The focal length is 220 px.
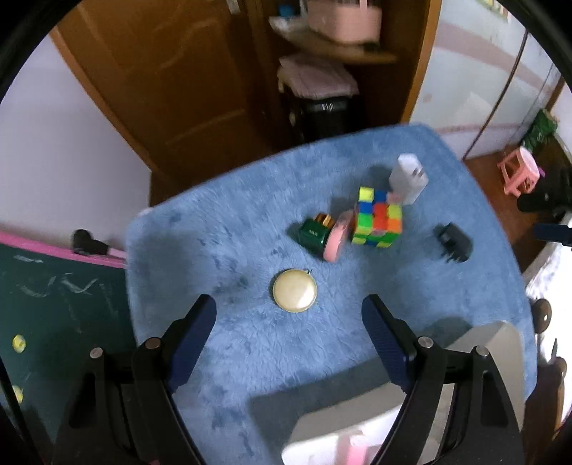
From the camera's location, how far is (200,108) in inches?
37.42

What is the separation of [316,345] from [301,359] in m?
0.03

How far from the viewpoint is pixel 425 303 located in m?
0.24

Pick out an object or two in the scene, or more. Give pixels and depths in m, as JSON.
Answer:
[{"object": "white bin", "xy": [358, 422], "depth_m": 0.138}, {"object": "white plug adapter", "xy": [408, 177], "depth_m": 0.250}, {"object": "pink disc", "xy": [338, 236], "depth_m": 0.238}, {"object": "round cream case", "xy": [295, 292], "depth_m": 0.250}, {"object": "fluffy blue mat", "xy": [215, 233], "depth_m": 0.304}, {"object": "dark green box", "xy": [315, 233], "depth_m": 0.252}]

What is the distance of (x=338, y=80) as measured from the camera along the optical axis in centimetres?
69.7

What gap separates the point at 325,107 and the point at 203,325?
0.90 metres

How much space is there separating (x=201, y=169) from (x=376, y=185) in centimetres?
114.8

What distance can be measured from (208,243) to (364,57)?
2.044ft

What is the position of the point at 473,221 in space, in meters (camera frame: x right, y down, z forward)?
(0.305, -0.028, 0.264)

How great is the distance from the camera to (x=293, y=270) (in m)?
0.26

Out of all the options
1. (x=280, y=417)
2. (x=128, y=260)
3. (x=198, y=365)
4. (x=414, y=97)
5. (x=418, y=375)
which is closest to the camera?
(x=418, y=375)

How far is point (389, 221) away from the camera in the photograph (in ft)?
0.75

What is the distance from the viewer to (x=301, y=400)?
0.21 metres

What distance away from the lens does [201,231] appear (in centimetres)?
30.8

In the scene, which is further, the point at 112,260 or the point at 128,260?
the point at 112,260

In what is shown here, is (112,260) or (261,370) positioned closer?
(261,370)

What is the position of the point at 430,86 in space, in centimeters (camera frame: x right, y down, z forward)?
(48.4, -51.6, 48.7)

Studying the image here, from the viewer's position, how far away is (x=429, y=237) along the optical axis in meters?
0.27
